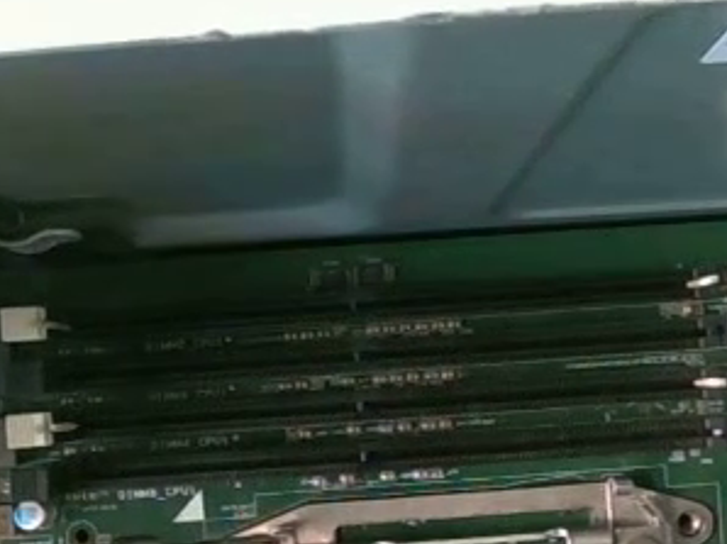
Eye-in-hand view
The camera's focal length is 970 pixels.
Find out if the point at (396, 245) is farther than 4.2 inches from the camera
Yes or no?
Yes
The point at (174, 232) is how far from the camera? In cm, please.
19.8 centimeters
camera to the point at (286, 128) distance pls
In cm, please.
13.1 centimeters
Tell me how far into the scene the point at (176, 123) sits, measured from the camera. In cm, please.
12.8 centimeters
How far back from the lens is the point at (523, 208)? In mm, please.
187 millimeters
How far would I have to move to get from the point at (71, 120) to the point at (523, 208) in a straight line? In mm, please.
92 millimeters
